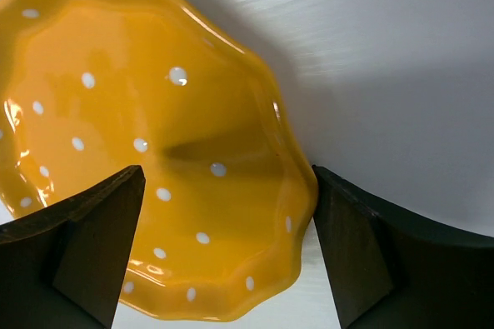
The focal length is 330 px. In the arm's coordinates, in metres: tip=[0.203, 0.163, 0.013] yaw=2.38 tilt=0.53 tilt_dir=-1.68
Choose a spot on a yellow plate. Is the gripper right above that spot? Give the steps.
Yellow plate: pixel (97, 75)
Going straight down, the gripper lands at: (226, 170)
Gap right in the image ≈ -0.066 m
Gap up in the image ≈ 0.039 m
Image right, in the arm's axes = (cos(yaw), sin(yaw)) = (cos(2.38), sin(2.38)) = (-0.724, 0.690)
Image up, in the arm's axes = (-sin(yaw), cos(yaw)) = (-0.690, -0.724)
Move = gap right × image right + gap up × image up = -0.066 × (-0.724, 0.690) + 0.039 × (-0.690, -0.724) = (0.021, -0.074) m
New position = tip + move = (0.203, 0.163) + (0.021, -0.074) = (0.224, 0.089) m
Distance to move = √(0.021² + (-0.074)²) = 0.077 m
Lined up (within 0.02 m)? 0.077 ≥ 0.02, so no
